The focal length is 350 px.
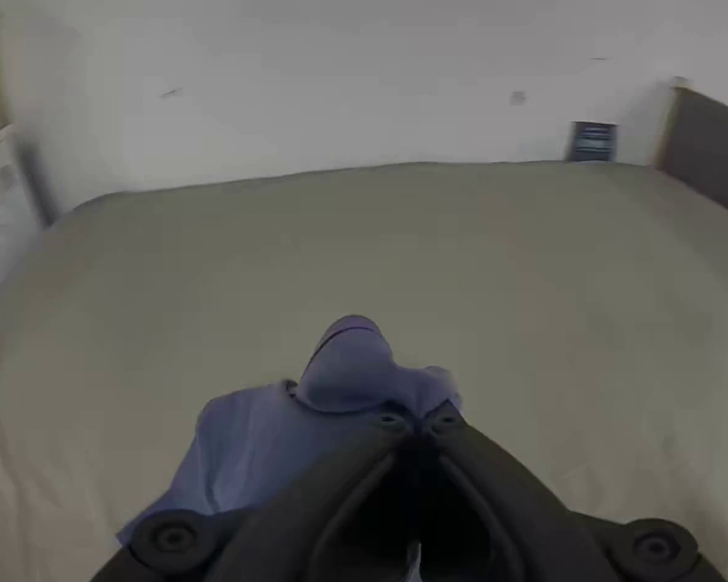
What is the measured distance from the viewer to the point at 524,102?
2.720ft

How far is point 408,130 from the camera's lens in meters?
0.886

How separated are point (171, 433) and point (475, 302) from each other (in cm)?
45.0

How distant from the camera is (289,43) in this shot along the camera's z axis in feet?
2.347

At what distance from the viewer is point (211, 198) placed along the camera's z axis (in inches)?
32.42

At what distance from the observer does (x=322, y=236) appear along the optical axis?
2.153ft

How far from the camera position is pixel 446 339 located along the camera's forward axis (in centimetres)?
45.4

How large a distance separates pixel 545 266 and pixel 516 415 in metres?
0.298

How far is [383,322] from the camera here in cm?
48.5

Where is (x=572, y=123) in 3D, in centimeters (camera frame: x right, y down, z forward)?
(64.2, -52.3, 86.4)

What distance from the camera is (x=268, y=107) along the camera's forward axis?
2.703ft

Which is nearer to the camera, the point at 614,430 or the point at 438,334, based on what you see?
the point at 614,430

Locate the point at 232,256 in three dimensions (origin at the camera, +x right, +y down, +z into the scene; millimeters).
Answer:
(-247, -59, 625)

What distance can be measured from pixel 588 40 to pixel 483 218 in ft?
2.288

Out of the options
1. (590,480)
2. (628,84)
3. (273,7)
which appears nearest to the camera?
(590,480)

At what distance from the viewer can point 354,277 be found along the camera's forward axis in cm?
56.1

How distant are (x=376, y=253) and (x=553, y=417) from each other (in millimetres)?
387

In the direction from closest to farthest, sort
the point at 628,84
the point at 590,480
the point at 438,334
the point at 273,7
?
the point at 590,480 → the point at 438,334 → the point at 273,7 → the point at 628,84

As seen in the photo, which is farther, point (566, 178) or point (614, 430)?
point (566, 178)

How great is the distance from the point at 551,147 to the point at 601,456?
3.131 feet

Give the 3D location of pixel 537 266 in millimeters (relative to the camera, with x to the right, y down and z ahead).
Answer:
(296, -39, 546)

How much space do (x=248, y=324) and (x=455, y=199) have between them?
20.08 inches

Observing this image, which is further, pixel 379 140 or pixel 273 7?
pixel 379 140
